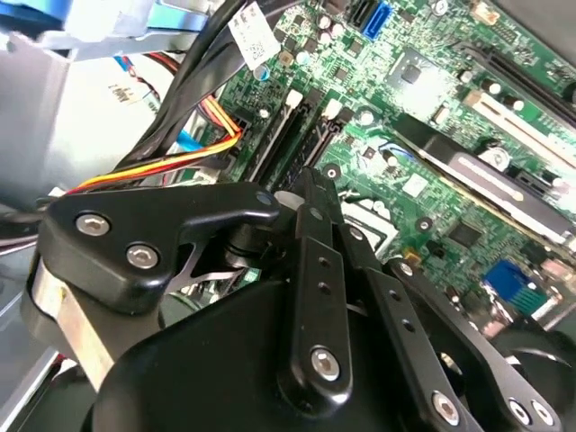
**Can you tell me whether the spot at pixel [83, 270] or the spot at pixel [468, 201] is closer to the camera?**
The spot at pixel [83, 270]

**Need the closer of the spot at pixel [324, 121] and the spot at pixel [363, 229] to the camera.**
The spot at pixel [324, 121]

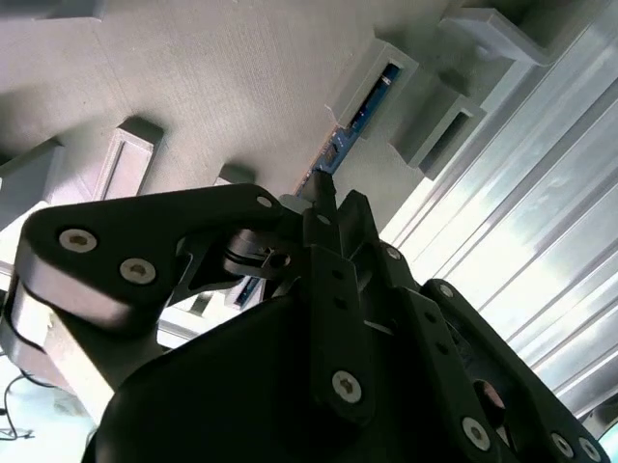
**Can you tell me whether the spot at pixel [422, 242] or the spot at pixel [167, 90] is closer to the camera?**
The spot at pixel [167, 90]

**Need the closer of the spot at pixel [601, 350] and the spot at pixel [327, 405] to the camera.**
The spot at pixel [327, 405]

